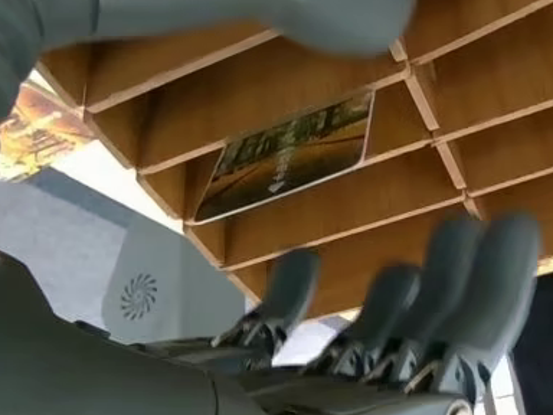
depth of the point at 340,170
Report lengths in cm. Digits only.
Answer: 15.8
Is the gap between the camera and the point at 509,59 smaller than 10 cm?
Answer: no
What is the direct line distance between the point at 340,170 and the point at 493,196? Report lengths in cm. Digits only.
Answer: 9.0
